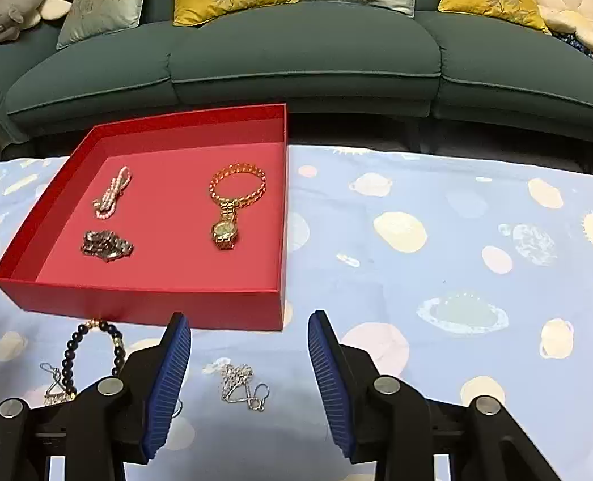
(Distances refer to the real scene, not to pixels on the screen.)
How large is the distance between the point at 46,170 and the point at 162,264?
0.287 meters

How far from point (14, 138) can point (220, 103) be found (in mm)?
893

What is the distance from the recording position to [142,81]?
2.671 feet

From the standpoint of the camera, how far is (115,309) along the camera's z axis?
0.220 meters

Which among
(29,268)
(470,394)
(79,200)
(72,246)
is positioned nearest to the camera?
(470,394)

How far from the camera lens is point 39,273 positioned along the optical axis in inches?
10.54

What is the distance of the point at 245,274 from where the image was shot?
10.54 inches

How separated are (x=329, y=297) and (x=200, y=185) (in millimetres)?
181

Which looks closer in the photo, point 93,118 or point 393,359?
point 393,359

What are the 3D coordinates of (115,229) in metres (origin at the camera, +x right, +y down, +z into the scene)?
(-0.175, -0.010, 0.307)

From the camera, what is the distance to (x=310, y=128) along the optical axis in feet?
3.736

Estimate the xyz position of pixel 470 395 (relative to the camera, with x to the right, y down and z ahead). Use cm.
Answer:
(11.8, 10.1, 19.3)

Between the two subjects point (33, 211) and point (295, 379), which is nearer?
point (295, 379)

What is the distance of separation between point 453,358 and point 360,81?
28.89 inches

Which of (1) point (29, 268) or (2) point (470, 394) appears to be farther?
(1) point (29, 268)

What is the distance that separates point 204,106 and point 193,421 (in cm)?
87.5

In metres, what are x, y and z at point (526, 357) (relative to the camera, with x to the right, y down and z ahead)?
(0.171, 0.085, 0.204)

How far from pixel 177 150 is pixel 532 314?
40.6 cm

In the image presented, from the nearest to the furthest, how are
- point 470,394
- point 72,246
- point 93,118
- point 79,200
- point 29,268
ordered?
1. point 470,394
2. point 29,268
3. point 72,246
4. point 79,200
5. point 93,118

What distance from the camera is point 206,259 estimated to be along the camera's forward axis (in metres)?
0.279

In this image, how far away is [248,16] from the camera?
2.930ft

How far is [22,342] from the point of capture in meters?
0.220

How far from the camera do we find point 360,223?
301 millimetres
